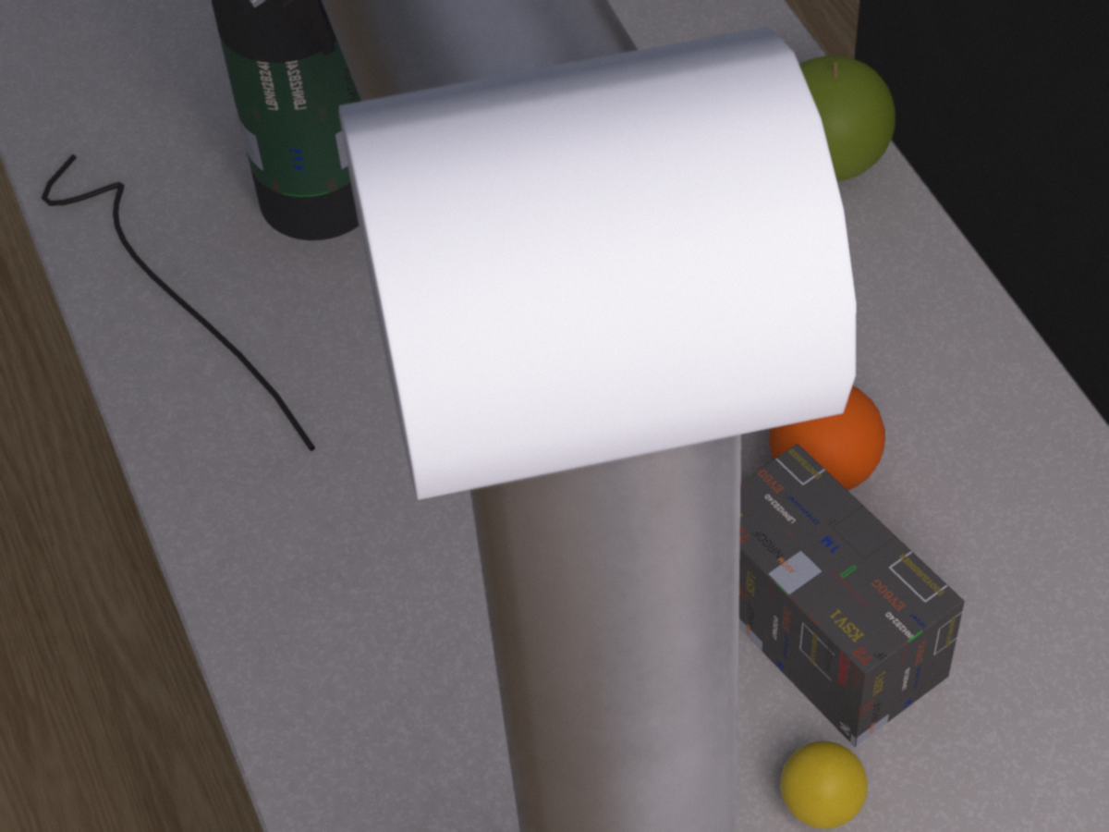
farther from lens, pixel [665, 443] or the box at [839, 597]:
The box at [839, 597]
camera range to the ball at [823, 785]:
101 cm
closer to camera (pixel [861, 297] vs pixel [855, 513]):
Pixel [855, 513]
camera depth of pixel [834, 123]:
125 cm
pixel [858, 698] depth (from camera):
103 cm
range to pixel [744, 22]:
139 cm
